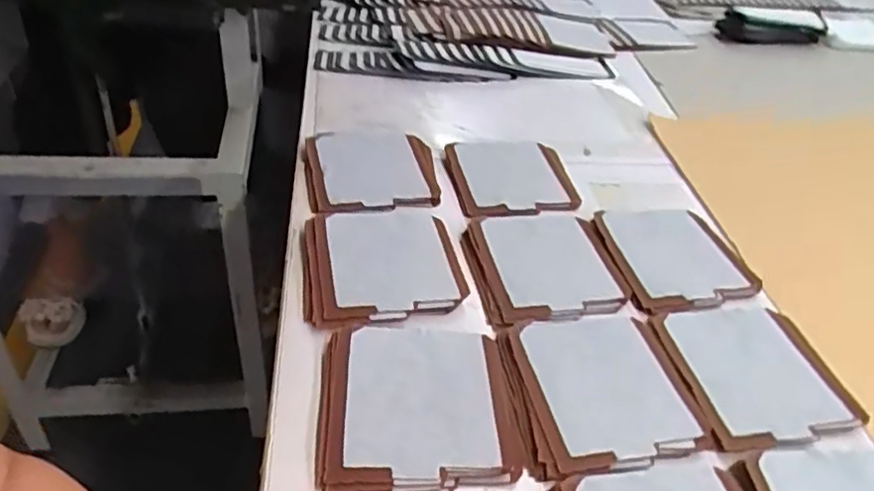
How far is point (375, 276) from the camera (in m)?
0.590
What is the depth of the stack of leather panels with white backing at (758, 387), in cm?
54.7
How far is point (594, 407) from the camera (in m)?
0.506
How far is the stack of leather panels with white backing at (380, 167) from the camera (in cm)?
71.5
